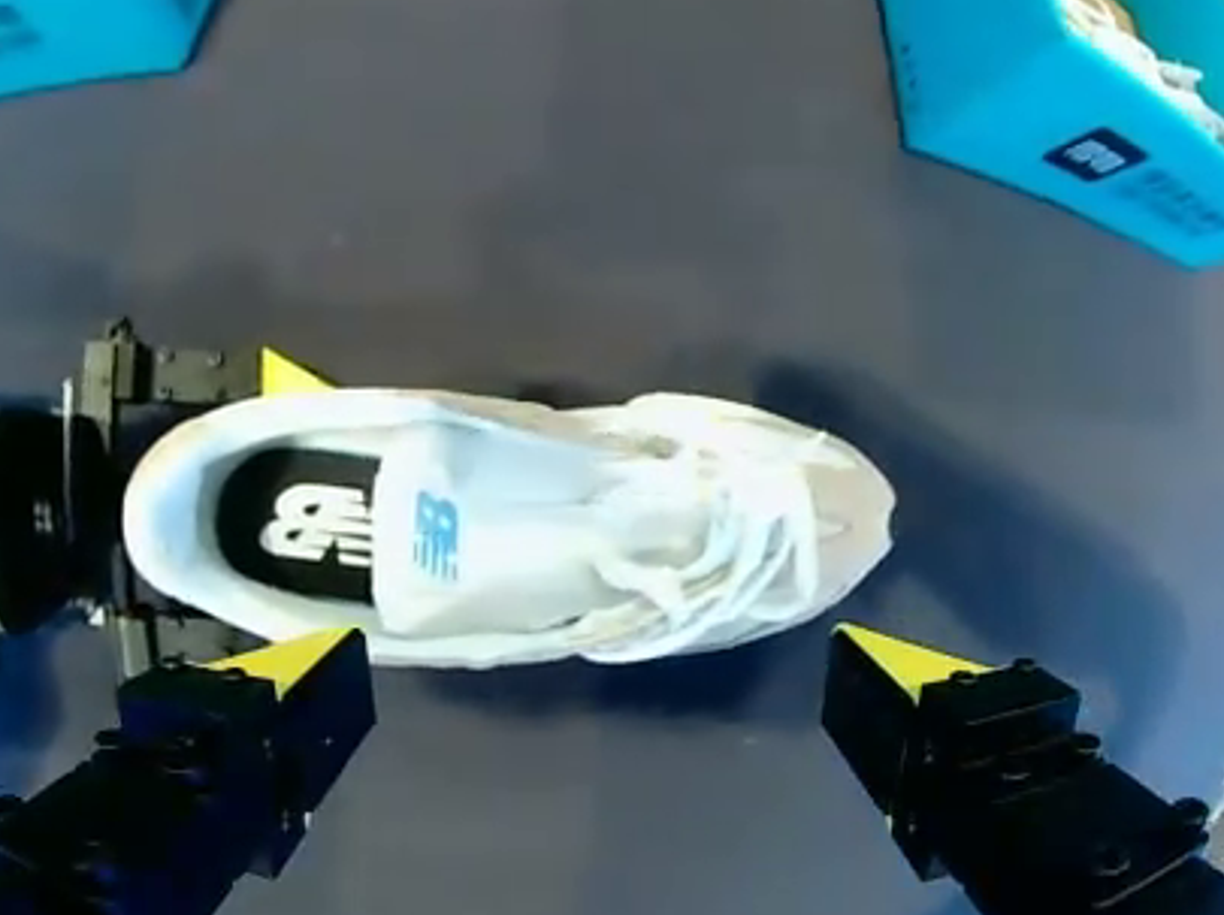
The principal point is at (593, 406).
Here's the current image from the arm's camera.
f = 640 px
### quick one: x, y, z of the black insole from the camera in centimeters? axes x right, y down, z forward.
(-11.5, 3.9, 21.8)

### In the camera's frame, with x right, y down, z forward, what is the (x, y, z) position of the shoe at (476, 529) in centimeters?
(-3.6, 3.6, 17.8)

